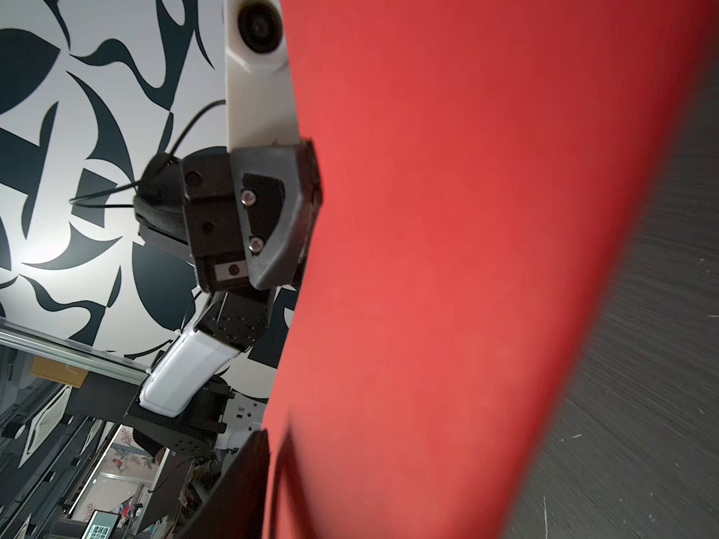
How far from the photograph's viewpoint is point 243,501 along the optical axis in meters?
0.071

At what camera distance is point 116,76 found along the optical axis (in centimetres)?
50.3

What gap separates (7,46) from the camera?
0.453 m

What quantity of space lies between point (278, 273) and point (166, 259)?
61.3cm

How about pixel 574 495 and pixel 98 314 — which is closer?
pixel 574 495

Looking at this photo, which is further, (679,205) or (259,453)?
(679,205)

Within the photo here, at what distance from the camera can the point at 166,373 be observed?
0.341 meters

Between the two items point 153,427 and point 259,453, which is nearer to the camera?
point 259,453

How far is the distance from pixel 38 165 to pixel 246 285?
0.659m

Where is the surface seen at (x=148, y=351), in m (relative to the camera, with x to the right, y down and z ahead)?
(-0.502, 0.181, 0.673)

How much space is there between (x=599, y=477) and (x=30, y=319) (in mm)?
999

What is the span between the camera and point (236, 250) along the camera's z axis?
16.0 cm

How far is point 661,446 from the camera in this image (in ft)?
1.011

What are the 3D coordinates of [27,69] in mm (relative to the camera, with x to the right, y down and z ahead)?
(-568, -319, 469)

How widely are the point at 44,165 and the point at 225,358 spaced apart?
56.3 centimetres

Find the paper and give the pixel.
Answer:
(456,233)

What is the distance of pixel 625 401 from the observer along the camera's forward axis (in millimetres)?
343

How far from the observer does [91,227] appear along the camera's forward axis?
0.565m
